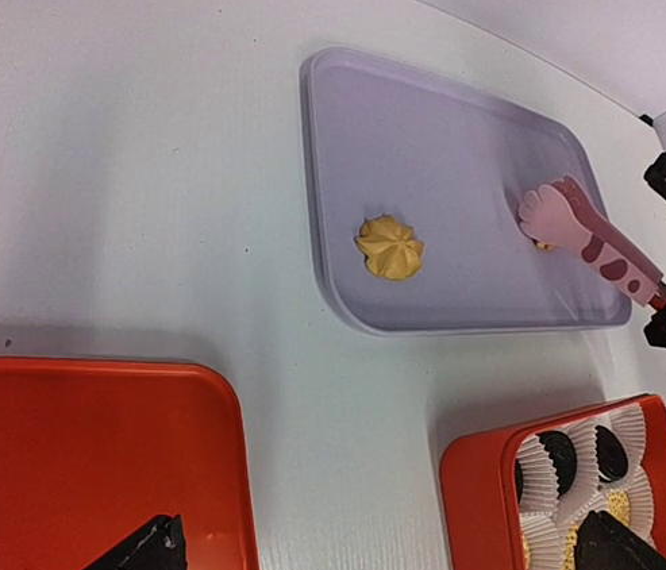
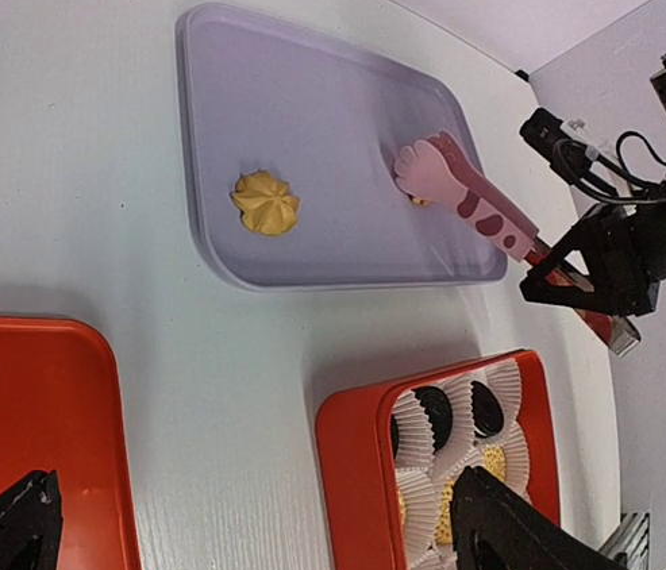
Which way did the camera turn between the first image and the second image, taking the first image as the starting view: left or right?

right

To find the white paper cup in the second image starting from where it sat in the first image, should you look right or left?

left

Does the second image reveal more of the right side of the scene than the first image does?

yes

